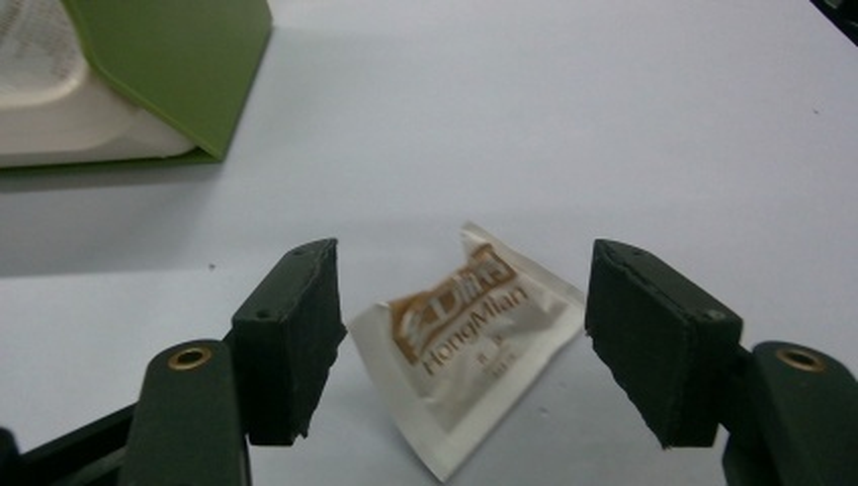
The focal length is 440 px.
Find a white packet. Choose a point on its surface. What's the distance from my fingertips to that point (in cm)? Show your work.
Where the fingertips would meet: at (463, 268), depth ≈ 11.2 cm
White packet: at (456, 343), depth ≈ 12.7 cm
Forward = object depth − fingertip depth = 12.7 − 11.2 = 1.5 cm
Right of the fingertips ≈ -0.1 cm
Down from the fingertips ≈ 2.2 cm
Total distance = √(forward² + right² + down²) = √(1.5² + (-0.1)² + 2.2²) = 2.7 cm
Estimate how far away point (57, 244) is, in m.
0.179
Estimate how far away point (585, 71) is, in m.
0.212
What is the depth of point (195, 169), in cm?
19.7
